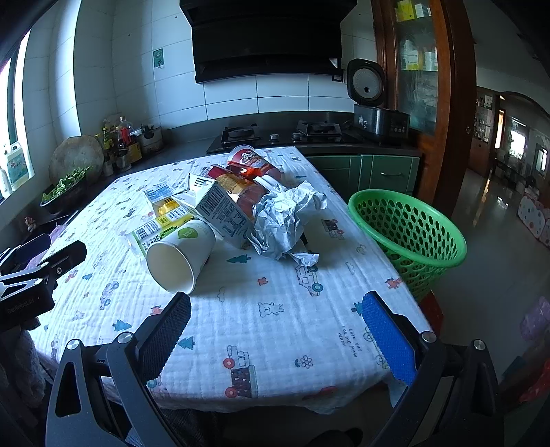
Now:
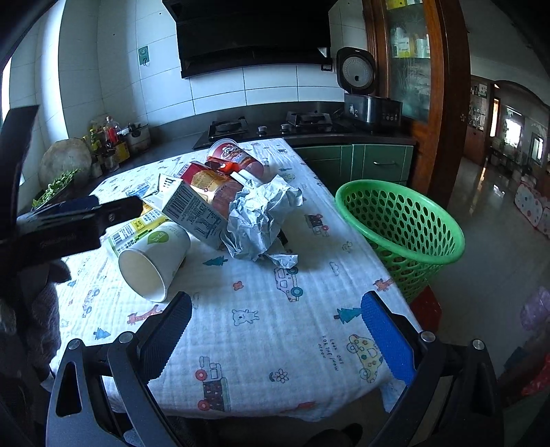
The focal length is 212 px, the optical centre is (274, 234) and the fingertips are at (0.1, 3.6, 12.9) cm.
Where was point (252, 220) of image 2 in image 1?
[280, 221]
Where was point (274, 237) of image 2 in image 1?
[298, 237]
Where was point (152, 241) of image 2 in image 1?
[183, 236]
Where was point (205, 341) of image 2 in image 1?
[233, 331]
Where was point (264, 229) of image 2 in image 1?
[290, 229]
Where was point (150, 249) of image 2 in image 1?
[181, 243]
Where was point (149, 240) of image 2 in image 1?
[179, 235]
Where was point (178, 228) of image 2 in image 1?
[205, 226]
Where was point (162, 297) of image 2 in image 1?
[189, 290]
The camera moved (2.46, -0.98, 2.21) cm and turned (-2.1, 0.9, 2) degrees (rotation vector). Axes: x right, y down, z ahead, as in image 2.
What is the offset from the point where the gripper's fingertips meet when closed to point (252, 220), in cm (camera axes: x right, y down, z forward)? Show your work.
In image 1: (280, 221)
Lens distortion: small
Corrected for the turn = (280, 221) rotated by (2.1, -0.9, -2) degrees = (276, 213)
Shift in x = 276 − 252 = 24 px
Pixels from centre = 276 − 274 = 2 px
Depth = (focal length × move right − pixels from centre × move ahead) ÷ shift = (212 × 2.46 − 2 × 2.21) ÷ 24 = (521.52 − 4.42) ÷ 24 = 517.1 ÷ 24 = 21.5 cm
Right of the camera = (x − centre x) × depth ÷ focal length = (252 − 274) × 21.5 ÷ 212 = -2.2 cm
Down from the camera = (y − centre y) × depth ÷ focal length = (220 − 234) × 21.5 ÷ 212 = -1.4 cm
Offset = (right, down, depth) − fingertips = (-2.2, -1.4, 21.5) − (0.1, 3.6, 12.9) = (-2.3, -5.0, 8.6) cm
Between the fingers? no
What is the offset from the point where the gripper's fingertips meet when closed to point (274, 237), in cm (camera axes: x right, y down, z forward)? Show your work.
In image 1: (298, 237)
Lens distortion: small
Corrected for the turn = (298, 237) rotated by (2.1, -0.9, -2) degrees = (295, 228)
Shift in x = 295 − 274 = 21 px
Pixels from centre = 295 − 274 = 21 px
Depth = (focal length × move right − pixels from centre × move ahead) ÷ shift = (212 × 2.46 − 21 × 2.21) ÷ 21 = (521.52 − 46.41) ÷ 21 = 475.11 ÷ 21 = 22.6 cm
Right of the camera = (x − centre x) × depth ÷ focal length = (274 − 274) × 22.6 ÷ 212 = 0.0 cm
Down from the camera = (y − centre y) × depth ÷ focal length = (237 − 234) × 22.6 ÷ 212 = 0.3 cm
Offset = (right, down, depth) − fingertips = (0.0, 0.3, 22.6) − (0.1, 3.6, 12.9) = (-0.1, -3.3, 9.7) cm
Between the fingers? no
